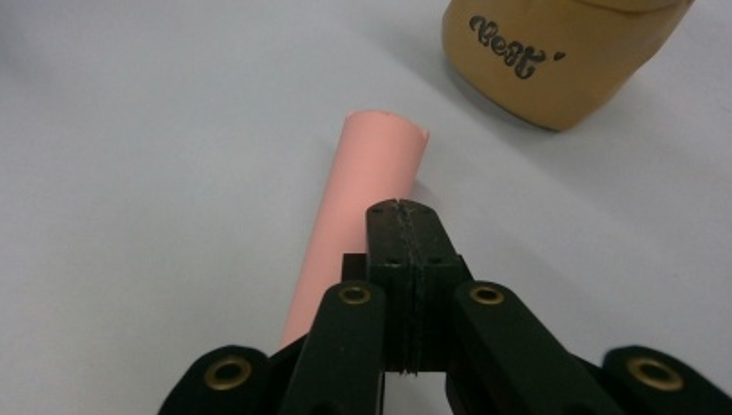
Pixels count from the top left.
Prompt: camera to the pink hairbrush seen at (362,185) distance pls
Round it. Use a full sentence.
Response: The distance between the lens and the pink hairbrush seen at (362,185) is 5 inches.

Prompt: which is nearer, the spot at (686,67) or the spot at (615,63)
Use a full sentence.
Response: Comparing the spot at (686,67) with the spot at (615,63), the nearer to the camera is the spot at (615,63).

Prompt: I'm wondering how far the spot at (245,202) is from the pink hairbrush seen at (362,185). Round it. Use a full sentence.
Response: The distance of the pink hairbrush seen at (362,185) from the spot at (245,202) is about 2 inches.

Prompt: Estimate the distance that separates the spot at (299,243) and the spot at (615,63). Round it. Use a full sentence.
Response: The spot at (615,63) lies at a distance from the spot at (299,243) of about 5 inches.

